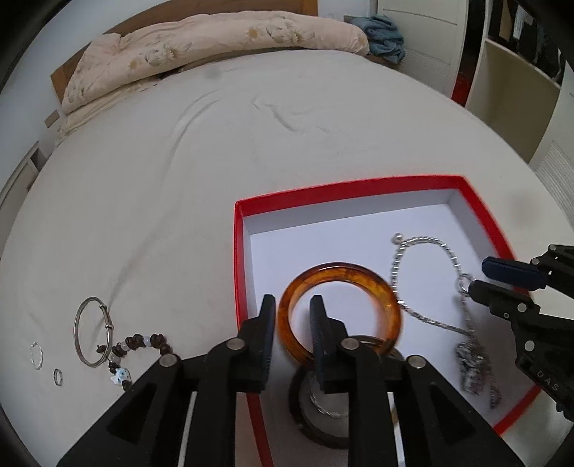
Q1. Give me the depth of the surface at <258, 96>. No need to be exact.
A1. Maybe 35cm.

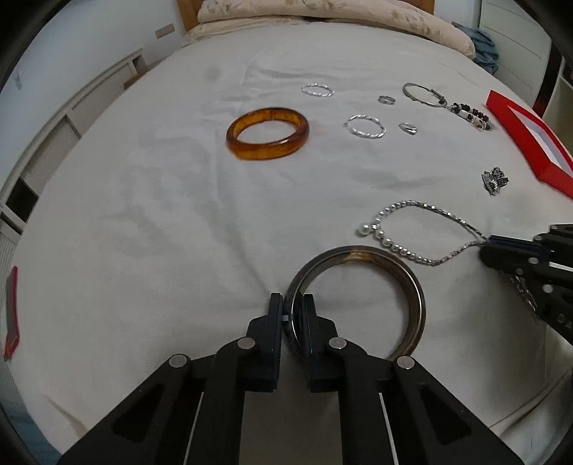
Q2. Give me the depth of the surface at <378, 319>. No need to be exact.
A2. Maybe 10cm.

